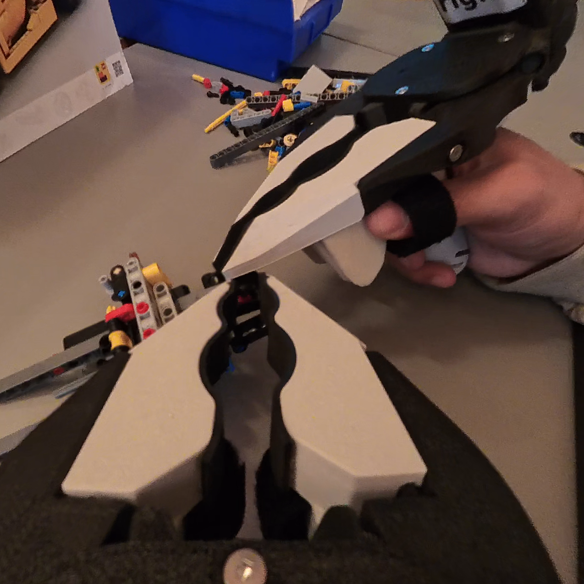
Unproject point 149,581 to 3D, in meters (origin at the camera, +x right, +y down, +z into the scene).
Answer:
(-0.019, 0.038, 0.044)

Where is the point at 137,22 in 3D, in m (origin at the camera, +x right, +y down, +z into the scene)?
(-0.182, -0.308, 0.433)

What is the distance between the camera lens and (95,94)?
0.349 metres

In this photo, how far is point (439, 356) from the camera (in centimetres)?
23.8

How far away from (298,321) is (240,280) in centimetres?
5.6

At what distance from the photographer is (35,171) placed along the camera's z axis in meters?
0.279

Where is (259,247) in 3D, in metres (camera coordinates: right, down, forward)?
(-0.015, -0.017, 0.154)

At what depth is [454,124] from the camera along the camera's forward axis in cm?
14.9

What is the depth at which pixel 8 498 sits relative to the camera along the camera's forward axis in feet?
0.180

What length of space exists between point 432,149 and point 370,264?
0.186ft

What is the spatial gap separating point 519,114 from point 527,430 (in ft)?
1.349

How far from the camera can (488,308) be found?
0.890 feet

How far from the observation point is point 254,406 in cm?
19.4

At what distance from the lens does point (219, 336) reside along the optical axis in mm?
100

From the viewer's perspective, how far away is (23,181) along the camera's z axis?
0.882 feet
